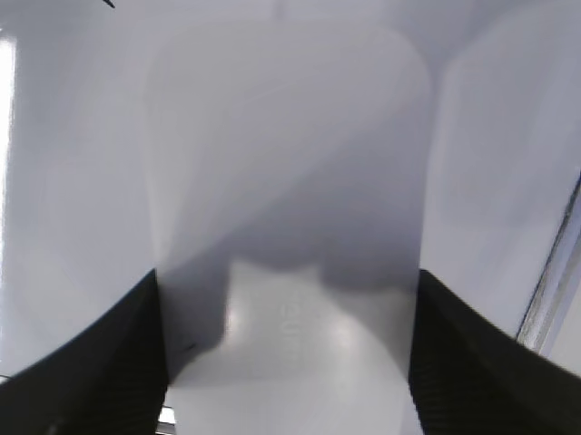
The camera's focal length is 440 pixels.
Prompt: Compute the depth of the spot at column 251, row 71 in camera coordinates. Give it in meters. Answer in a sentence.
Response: The picture puts the spot at column 251, row 71 at a depth of 0.093 m.

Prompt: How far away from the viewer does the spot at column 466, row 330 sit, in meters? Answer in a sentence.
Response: The distance between the lens and the spot at column 466, row 330 is 0.086 m.

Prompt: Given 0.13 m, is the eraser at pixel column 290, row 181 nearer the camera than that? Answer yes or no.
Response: yes

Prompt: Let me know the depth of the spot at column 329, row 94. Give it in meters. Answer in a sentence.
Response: The distance between the lens and the spot at column 329, row 94 is 0.096 m.

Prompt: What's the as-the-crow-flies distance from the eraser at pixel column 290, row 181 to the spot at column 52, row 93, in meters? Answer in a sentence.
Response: The 3D distance between the eraser at pixel column 290, row 181 and the spot at column 52, row 93 comes to 0.168 m.

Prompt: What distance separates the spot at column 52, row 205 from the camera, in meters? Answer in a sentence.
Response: The z-distance from the camera to the spot at column 52, row 205 is 0.232 m.

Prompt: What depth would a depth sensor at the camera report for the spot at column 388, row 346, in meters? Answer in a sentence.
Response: The spot at column 388, row 346 has a depth from the camera of 0.116 m.

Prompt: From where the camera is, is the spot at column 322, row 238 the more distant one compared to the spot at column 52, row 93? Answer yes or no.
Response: no

